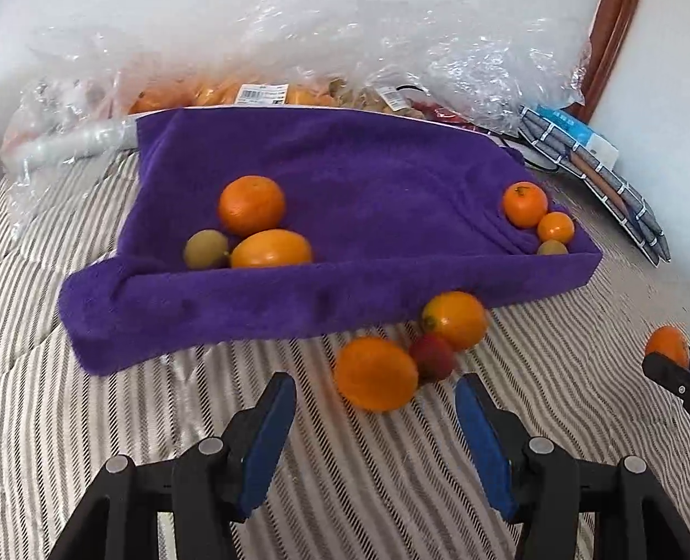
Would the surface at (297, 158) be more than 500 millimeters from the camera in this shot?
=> no
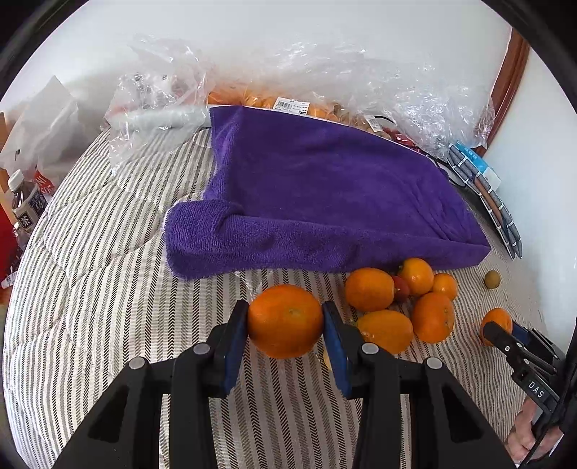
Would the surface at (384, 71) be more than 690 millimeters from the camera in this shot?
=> no
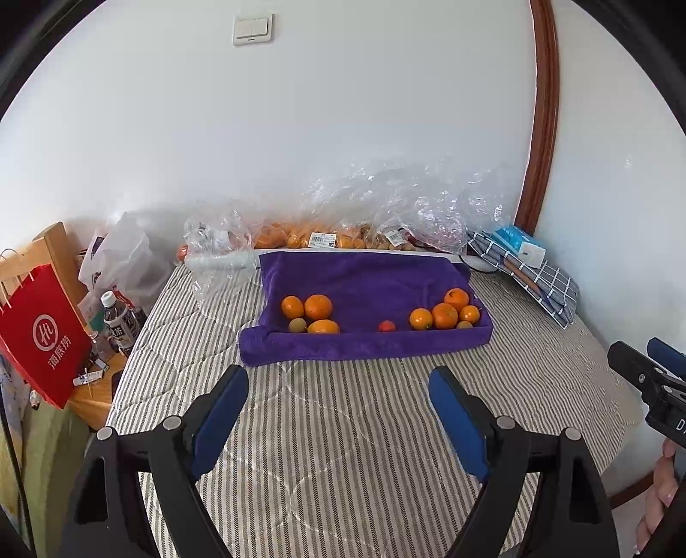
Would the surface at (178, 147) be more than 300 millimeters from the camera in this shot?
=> yes
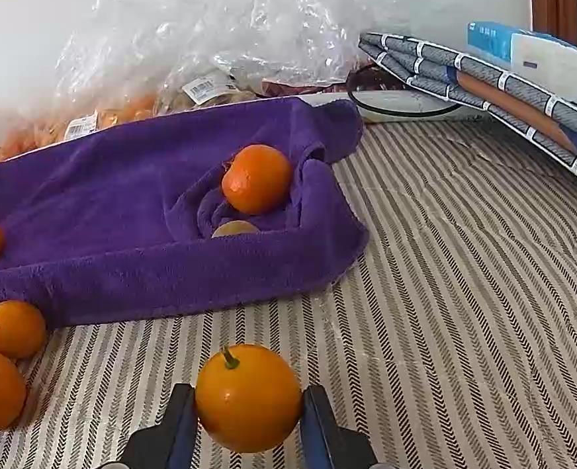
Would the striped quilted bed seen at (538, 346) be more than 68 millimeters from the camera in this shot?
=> yes
